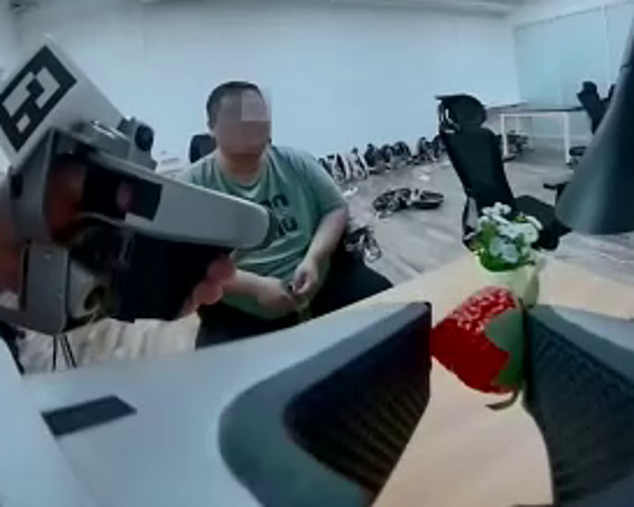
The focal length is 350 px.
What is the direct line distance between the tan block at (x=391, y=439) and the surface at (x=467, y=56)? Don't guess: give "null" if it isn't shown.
null
